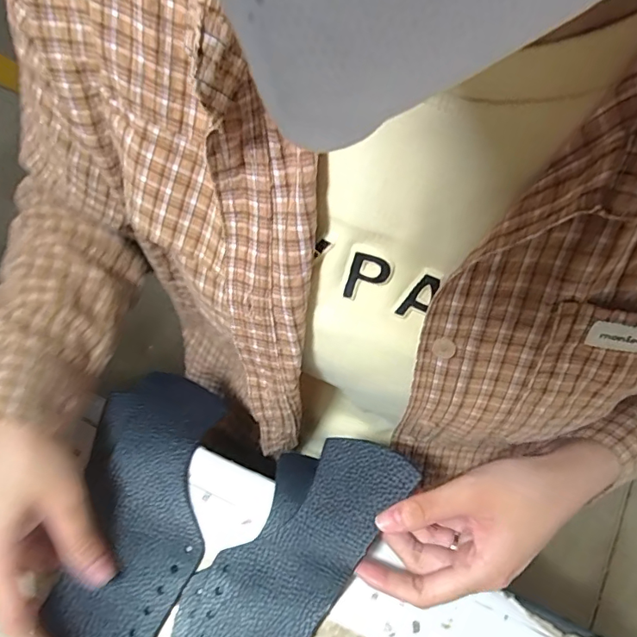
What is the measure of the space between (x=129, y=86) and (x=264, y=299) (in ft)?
0.328

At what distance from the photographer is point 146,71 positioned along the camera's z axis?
211 mm

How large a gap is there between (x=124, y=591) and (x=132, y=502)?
0.179ft

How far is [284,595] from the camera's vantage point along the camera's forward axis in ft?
0.911

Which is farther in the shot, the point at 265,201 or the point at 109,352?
the point at 109,352

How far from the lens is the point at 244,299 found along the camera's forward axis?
236mm

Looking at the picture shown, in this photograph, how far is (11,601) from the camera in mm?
231

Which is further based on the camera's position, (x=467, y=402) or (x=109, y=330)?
(x=109, y=330)

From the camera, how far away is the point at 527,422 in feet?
0.787

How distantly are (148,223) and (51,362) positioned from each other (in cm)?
12.2

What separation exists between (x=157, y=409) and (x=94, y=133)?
0.176 meters

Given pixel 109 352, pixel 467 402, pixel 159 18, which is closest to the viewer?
pixel 159 18

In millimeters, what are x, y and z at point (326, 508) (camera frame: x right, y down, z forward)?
(5, 121, 293)

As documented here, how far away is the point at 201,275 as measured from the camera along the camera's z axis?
25.2 cm

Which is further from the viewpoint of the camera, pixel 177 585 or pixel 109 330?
pixel 109 330

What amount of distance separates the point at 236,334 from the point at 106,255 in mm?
166

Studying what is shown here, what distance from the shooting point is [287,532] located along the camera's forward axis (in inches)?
11.53

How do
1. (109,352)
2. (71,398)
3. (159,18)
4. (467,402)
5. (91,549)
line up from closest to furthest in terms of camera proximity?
1. (159,18)
2. (467,402)
3. (91,549)
4. (71,398)
5. (109,352)

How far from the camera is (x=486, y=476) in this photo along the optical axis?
259 mm

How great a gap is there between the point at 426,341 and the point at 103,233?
263 mm

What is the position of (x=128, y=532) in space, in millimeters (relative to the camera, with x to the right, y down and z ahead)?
(-122, 138, 293)

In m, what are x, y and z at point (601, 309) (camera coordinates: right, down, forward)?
(0.107, -0.002, 0.191)

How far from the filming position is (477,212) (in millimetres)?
191
